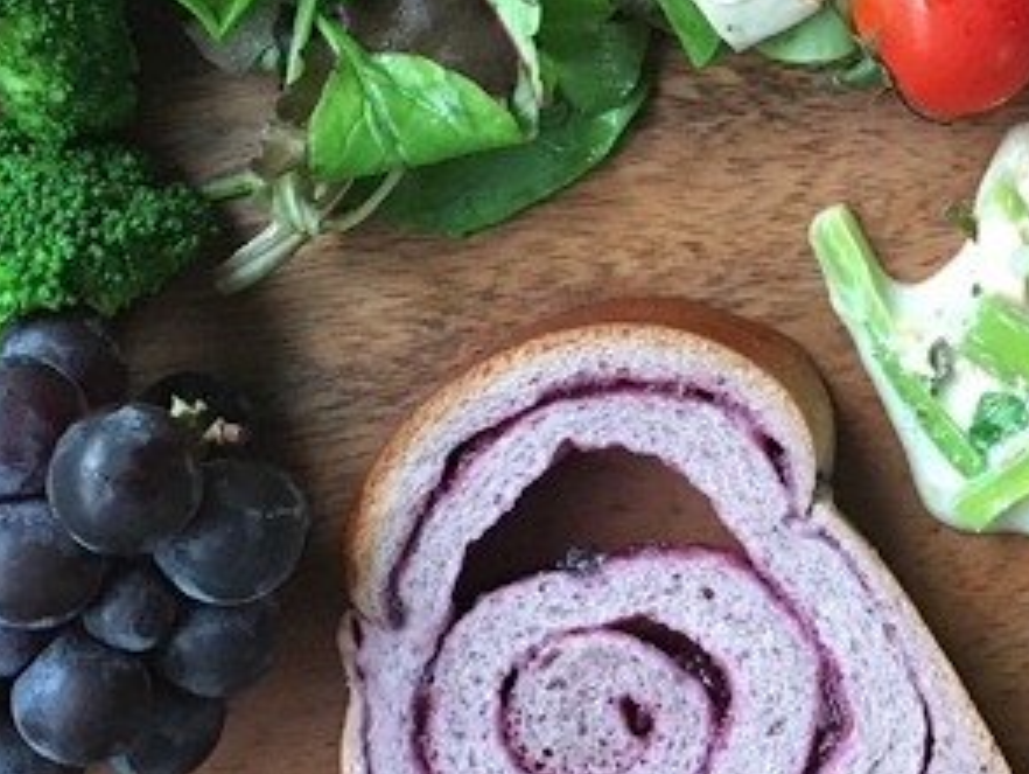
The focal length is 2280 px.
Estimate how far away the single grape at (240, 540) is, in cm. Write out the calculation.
Opposite edges: (280, 469), (199, 602)
Real size ≈ 2.2 cm
Size in pixels = sqrt((280 - 199)^2 + (602 - 469)^2) = 156 px
Distance from the camera = focal length * real size / size in pixels = 2280 * 2.2 / 156 = 32.2 cm
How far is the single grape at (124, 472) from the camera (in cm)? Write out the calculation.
Opposite edges: (46, 481), (203, 481)
Real size ≈ 2.1 cm
Size in pixels = 203 - 46 = 157 px
Distance from the camera = focal length * real size / size in pixels = 2280 * 2.1 / 157 = 30.5 cm
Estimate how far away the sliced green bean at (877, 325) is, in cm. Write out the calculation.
Opposite edges: (818, 215), (964, 479)
Real size ≈ 4.7 cm
Size in pixels = sqrt((964 - 818)^2 + (479 - 215)^2) = 302 px
Distance from the camera = focal length * real size / size in pixels = 2280 * 4.7 / 302 = 35.5 cm
